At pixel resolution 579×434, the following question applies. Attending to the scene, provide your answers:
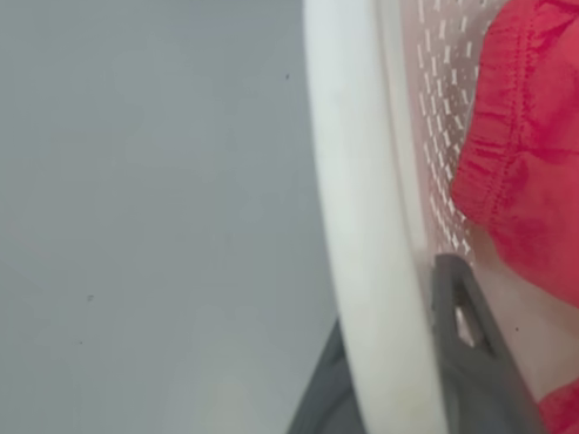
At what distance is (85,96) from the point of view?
269mm

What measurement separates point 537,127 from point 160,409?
0.598 feet

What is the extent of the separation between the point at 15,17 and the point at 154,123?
0.08 m

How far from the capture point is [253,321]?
0.24 metres

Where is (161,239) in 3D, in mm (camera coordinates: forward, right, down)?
(253, -50, 10)

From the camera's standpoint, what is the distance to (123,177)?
26.0cm

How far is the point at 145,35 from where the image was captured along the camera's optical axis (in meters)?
0.27

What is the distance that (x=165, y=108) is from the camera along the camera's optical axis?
26.0 cm

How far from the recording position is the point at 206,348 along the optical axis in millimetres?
242

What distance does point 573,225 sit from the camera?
0.14m

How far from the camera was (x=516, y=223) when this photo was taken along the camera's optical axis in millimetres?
146

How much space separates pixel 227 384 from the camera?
237mm

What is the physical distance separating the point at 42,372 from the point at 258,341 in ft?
0.29

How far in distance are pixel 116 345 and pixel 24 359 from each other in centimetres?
3.9

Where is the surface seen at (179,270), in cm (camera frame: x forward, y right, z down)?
(24.9, -4.3, 2.2)

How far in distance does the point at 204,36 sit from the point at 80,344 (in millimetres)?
137

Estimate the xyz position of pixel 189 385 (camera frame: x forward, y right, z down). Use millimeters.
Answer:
(241, -38, 67)
